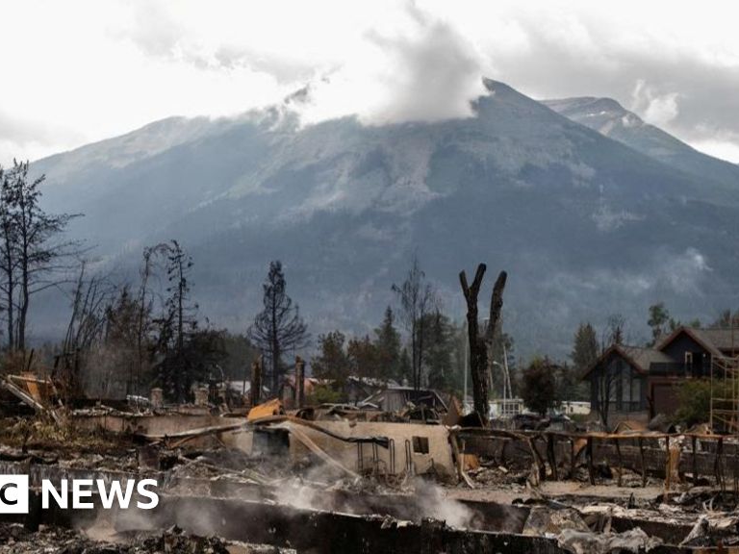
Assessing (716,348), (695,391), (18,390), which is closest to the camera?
(18,390)

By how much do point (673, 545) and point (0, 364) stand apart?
30967 mm

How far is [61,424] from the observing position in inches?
909

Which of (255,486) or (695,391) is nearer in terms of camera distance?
(255,486)

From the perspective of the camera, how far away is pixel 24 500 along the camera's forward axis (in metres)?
12.6

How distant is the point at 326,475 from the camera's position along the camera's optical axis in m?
17.8

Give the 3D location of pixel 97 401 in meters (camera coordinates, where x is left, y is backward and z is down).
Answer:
(6.93, -27.86, 3.18)

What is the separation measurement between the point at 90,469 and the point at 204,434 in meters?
6.38

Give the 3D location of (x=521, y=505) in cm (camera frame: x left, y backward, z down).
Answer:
(-173, -1252, 261)

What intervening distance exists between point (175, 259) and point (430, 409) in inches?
1010

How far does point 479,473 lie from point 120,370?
3502cm

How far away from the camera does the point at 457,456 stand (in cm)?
2024

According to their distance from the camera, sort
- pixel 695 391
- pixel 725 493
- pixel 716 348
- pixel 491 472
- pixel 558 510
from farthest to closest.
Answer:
pixel 716 348 → pixel 695 391 → pixel 491 472 → pixel 725 493 → pixel 558 510

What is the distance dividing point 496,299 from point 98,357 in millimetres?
26787

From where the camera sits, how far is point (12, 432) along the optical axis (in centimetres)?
2298

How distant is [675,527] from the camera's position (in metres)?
10.9

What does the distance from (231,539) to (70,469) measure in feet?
8.01

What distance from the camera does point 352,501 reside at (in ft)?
43.3

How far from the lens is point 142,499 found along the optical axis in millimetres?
12403

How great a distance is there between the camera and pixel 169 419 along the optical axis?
74.1 feet

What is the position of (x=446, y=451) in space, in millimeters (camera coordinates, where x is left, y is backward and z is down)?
(-1439, -20335, 3245)

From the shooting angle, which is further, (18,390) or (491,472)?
(18,390)

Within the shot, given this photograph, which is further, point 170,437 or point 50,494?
point 170,437
